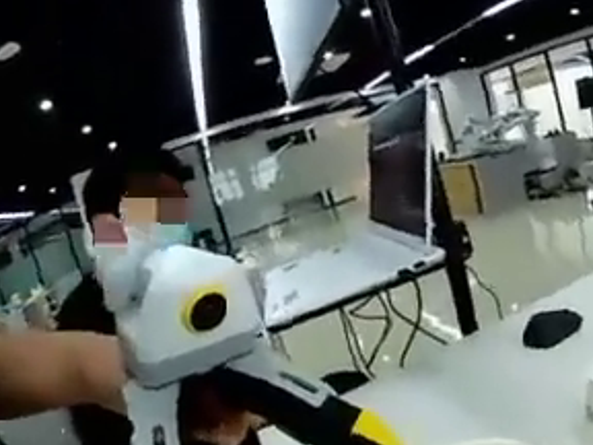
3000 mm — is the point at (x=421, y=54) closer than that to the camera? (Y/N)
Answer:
N
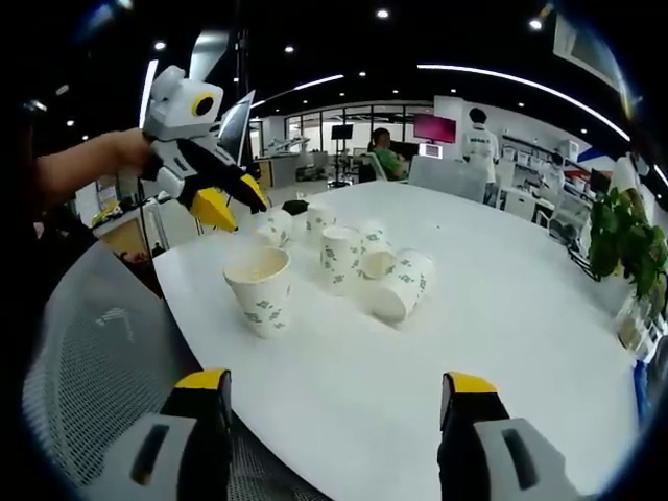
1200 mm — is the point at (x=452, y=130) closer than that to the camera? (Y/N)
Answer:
N
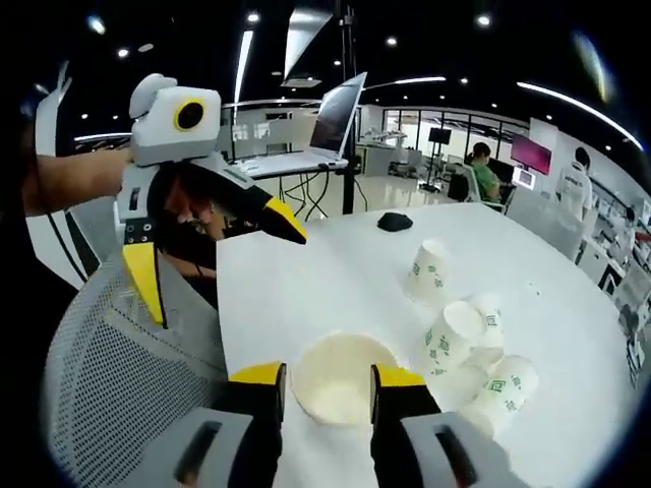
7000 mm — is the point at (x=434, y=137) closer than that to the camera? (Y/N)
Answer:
Y
